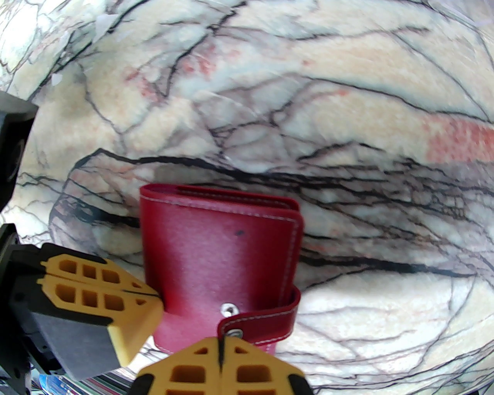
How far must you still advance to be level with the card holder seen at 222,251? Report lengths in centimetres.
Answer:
~2.7 centimetres
